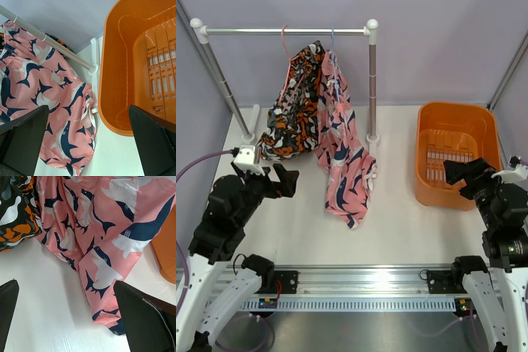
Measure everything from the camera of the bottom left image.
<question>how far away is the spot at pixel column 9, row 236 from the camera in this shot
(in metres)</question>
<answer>Approximately 0.250 m.</answer>
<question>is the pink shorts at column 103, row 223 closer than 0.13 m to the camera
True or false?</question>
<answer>False.</answer>
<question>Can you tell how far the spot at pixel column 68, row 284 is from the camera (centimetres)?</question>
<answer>Approximately 45.8 cm.</answer>
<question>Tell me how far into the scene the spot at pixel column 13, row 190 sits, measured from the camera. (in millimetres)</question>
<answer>Approximately 190 mm.</answer>
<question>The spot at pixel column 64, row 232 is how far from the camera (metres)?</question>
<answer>Approximately 0.477 m.</answer>
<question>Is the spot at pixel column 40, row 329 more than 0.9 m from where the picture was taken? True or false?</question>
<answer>False.</answer>
